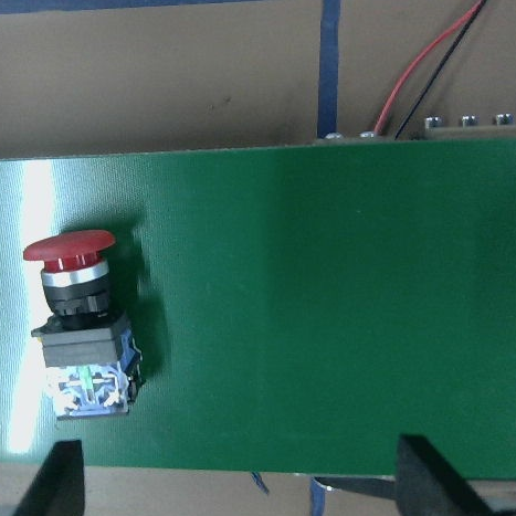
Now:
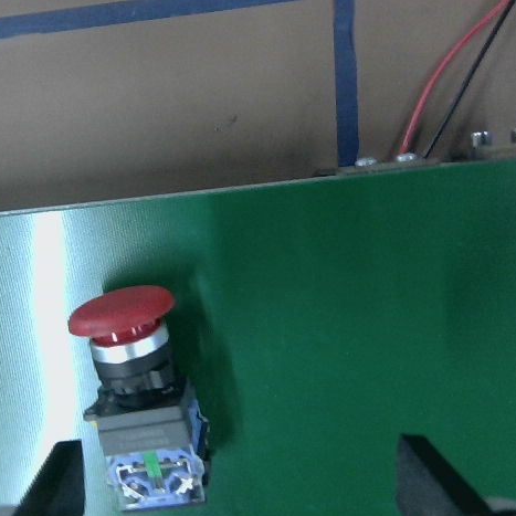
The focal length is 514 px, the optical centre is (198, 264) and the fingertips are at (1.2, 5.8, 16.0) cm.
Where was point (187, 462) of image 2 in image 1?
[114, 377]
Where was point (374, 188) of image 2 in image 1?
[330, 158]
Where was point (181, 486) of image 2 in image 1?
[109, 399]
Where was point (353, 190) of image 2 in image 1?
[309, 159]
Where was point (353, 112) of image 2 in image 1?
[332, 100]
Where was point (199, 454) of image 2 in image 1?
[126, 373]
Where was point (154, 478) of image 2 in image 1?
[86, 391]
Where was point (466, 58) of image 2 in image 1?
[434, 59]
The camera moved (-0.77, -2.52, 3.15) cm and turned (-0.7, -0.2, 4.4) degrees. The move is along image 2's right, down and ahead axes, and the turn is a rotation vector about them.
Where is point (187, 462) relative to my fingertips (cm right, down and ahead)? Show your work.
In image 1: (114, 377)
Lens distortion: small
Corrected for the turn = (114, 377) rotated by (0.7, 0.2, -4.4) degrees = (125, 376)
Shift in y = 376 - 462 = -86 px
Pixels from centre = 376 - 264 = 112 px
Depth = (focal length × move down - pixels from centre × move ahead) / shift = (514 × (-2.52) - 112 × 3.15) / (-86) = (-1295.28 - 352.8) / (-86) = -1648.08 / (-86) = 19.2 cm
Right of the camera = (x - centre x) × depth / focal length = (187 - 198) × 19.2 / 514 = -0.4 cm
Down from the camera = (y - centre y) × depth / focal length = (462 - 264) × 19.2 / 514 = 7.4 cm
Offset = (right, down, depth) - fingertips = (-0.4, 7.4, 19.2) - (1.2, 5.8, 16.0) = (-1.6, 1.6, 3.2) cm
Is that point where the fingertips would close? no
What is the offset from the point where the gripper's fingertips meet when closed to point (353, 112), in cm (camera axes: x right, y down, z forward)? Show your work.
In image 1: (332, 100)
Lens distortion: small
Corrected for the turn = (332, 100) rotated by (0.7, 0.2, -4.4) degrees = (321, 83)
Shift in x = 321 - 353 = -32 px
Pixels from centre = 321 - 198 = 123 px
Depth = (focal length × move right - pixels from centre × move ahead) / shift = (514 × (-0.77) - 123 × 3.15) / (-32) = (-395.78 - 387.45) / (-32) = -783.23 / (-32) = 24.5 cm
Right of the camera = (x - centre x) × depth / focal length = (353 - 198) × 24.5 / 514 = 7.4 cm
Down from the camera = (y - centre y) × depth / focal length = (112 - 264) × 24.5 / 514 = -7.2 cm
Offset = (right, down, depth) - fingertips = (7.4, -7.2, 24.5) - (1.2, 5.8, 16.0) = (6.2, -13.0, 8.5) cm
Is that point where the fingertips would close? no
